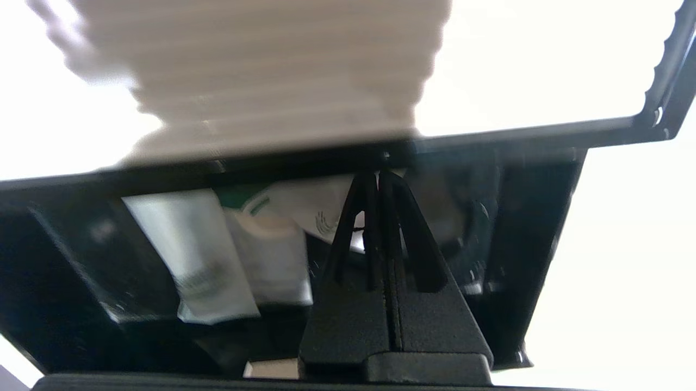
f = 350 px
Seen from the camera, the surface at x=550, y=323 lies at a depth of 9.0in.
From where the picture was taken, the surface at x=627, y=373 is about 10.3in away.
Measured from the camera, the surface at x=645, y=327 sits behind the surface at x=670, y=235 by 1.8in.
The surface at x=613, y=371 is at a depth of 10.2in.
